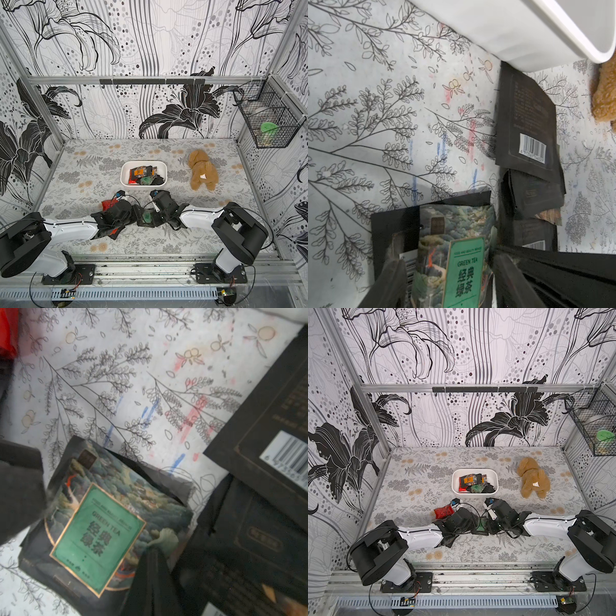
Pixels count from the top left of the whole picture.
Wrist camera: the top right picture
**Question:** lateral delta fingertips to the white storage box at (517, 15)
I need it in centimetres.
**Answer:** Right: 3.9 cm

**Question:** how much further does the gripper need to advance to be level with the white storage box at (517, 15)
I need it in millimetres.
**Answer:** Approximately 71 mm

